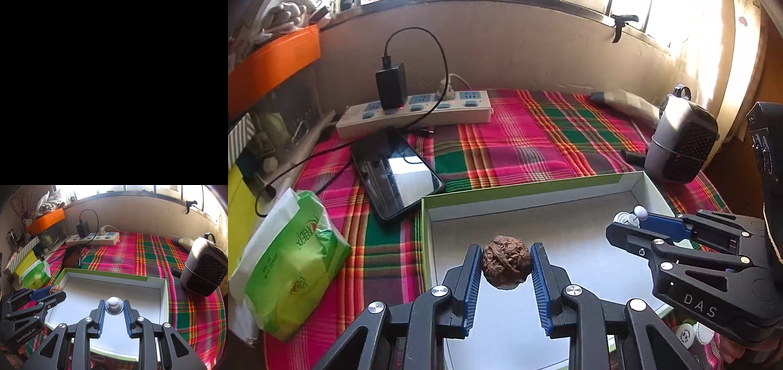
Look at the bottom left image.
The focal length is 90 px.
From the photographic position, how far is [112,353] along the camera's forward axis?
10.7cm

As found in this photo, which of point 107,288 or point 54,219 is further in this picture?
point 54,219

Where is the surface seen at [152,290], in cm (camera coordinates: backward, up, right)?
(-17.4, -2.2, 8.4)

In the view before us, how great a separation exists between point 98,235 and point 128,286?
26.1cm

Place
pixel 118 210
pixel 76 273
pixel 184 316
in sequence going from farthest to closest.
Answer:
pixel 118 210 > pixel 76 273 > pixel 184 316

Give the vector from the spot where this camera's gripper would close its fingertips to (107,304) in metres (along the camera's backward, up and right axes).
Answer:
(0.023, 0.007, -0.008)

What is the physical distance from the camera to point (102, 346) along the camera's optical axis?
0.398 ft

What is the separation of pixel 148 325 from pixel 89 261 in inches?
9.63

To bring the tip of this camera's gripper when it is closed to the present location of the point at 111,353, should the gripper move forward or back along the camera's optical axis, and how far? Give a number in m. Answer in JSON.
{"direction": "back", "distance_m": 0.021}

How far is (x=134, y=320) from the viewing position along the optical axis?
0.252 feet

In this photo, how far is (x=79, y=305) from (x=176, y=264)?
29.5 cm

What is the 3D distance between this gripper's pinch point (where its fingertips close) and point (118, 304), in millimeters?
26

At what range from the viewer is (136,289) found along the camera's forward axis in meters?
0.181

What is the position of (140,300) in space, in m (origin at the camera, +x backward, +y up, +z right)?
(-0.166, -0.040, 0.053)

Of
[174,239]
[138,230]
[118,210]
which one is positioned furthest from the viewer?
[138,230]

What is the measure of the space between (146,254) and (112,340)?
254mm

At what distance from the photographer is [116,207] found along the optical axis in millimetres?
313

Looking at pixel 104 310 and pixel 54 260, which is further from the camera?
pixel 54 260

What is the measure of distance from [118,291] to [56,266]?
0.250 m

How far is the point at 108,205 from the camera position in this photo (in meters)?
0.312

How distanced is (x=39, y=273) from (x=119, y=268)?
25.7 cm

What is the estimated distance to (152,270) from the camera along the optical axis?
0.212 metres

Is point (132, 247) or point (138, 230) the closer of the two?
point (132, 247)

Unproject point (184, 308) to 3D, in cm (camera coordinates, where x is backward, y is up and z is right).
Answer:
(-13.8, -6.2, 15.7)

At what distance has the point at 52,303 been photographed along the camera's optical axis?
0.101 m

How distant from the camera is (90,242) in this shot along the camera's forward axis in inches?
12.71

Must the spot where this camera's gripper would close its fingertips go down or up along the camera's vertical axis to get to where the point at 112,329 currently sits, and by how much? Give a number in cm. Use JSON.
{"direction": "down", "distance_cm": 5.2}
